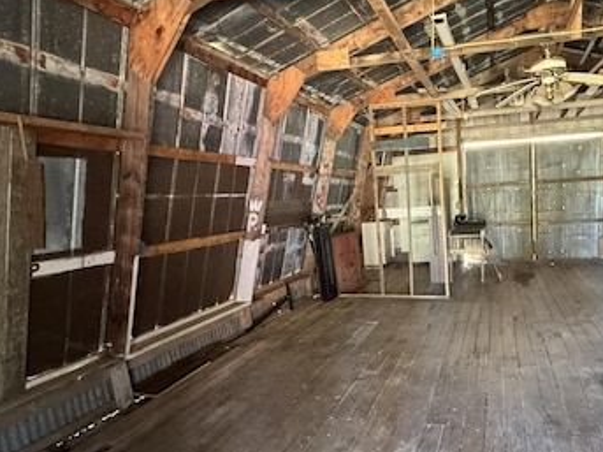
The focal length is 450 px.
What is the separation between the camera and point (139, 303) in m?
3.97

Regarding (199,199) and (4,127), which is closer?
(4,127)

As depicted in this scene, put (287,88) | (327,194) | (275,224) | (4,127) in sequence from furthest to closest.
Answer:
1. (327,194)
2. (275,224)
3. (287,88)
4. (4,127)

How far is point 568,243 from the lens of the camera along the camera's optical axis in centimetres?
844

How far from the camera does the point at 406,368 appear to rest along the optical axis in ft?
11.8

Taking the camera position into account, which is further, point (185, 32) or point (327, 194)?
point (327, 194)

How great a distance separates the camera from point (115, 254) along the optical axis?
355 cm

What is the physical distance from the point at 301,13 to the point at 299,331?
10.2 feet

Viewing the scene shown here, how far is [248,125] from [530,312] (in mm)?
3825

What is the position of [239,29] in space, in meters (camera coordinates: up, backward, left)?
(1.55, -3.92, 0.43)

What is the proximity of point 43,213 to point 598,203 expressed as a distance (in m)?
9.19

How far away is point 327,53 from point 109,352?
131 inches

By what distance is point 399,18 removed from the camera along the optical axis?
4.31 metres

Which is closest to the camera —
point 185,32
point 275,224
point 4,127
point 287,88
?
point 4,127

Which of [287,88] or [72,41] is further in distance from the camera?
[287,88]

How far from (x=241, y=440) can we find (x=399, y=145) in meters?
4.74

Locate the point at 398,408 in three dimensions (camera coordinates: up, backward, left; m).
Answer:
(-1.28, -2.92, -0.68)

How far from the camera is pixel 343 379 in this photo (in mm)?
3541

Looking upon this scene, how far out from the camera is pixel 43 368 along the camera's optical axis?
3.23 m

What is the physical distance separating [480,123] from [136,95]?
778cm

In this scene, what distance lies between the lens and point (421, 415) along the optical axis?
9.14ft

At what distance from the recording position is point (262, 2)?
3670 millimetres

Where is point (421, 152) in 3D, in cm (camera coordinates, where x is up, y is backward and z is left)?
(153, -933, -260)
